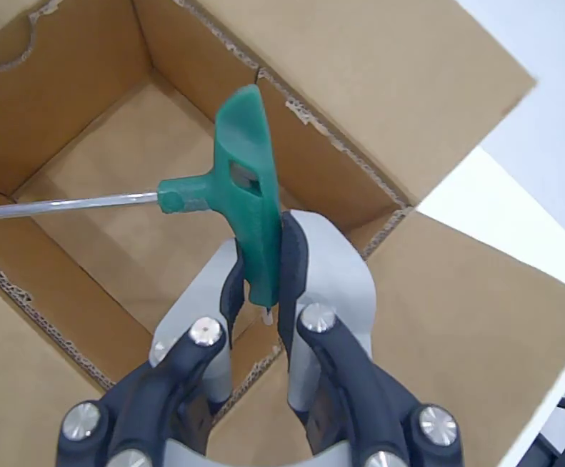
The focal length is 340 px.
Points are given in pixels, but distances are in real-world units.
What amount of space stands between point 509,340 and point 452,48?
0.190 m

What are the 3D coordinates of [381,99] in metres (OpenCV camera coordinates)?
(0.067, -0.092, 0.236)

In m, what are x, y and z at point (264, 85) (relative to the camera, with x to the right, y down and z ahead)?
(-0.015, -0.110, 0.252)

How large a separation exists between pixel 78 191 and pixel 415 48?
0.344 m

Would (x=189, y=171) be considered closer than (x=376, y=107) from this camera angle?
No

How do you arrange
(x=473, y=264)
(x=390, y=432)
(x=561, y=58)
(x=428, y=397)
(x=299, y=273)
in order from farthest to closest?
(x=561, y=58), (x=473, y=264), (x=428, y=397), (x=299, y=273), (x=390, y=432)

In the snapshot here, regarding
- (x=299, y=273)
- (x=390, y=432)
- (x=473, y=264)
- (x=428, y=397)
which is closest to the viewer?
(x=390, y=432)

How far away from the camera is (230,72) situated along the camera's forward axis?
0.271 meters

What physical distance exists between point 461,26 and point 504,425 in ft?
0.805

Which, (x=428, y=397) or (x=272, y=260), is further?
(x=428, y=397)

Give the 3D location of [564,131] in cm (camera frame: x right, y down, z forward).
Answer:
(103.6, -37.7, 122.2)

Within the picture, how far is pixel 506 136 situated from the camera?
1.175 meters

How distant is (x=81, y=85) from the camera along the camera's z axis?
1.034 feet

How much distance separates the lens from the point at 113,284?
0.349 metres

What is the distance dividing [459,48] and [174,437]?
27.3 centimetres

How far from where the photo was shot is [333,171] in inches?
11.15

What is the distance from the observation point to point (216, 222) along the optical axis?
1.229ft

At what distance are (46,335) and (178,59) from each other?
0.845 ft

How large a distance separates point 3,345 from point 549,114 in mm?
1622

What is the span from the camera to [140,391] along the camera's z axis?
0.071m

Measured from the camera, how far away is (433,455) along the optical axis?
0.210 feet

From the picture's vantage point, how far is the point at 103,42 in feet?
0.981

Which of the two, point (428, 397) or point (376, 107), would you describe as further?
point (376, 107)
